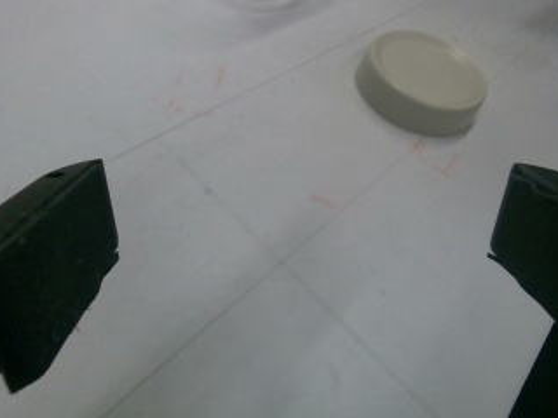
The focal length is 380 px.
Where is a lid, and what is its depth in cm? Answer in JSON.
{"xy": [421, 82], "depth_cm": 23.2}
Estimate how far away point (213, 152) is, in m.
0.20
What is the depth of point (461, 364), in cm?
16.0
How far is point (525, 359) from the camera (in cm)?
16.6
